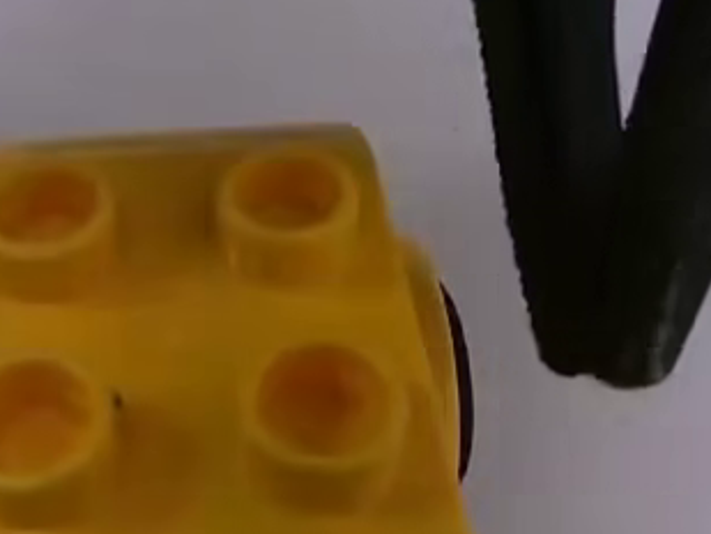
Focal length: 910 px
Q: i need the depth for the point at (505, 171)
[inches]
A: From the lens, the point at (505, 171) is about 4 inches away.
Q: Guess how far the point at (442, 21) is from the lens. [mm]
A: The point at (442, 21) is at a depth of 177 millimetres.
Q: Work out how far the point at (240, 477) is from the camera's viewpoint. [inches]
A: The point at (240, 477) has a depth from the camera of 2 inches.
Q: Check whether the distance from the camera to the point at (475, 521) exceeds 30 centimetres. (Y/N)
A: N
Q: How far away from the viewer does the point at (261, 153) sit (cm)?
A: The point at (261, 153) has a depth from the camera of 7 centimetres.
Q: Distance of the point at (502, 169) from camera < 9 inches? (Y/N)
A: Y
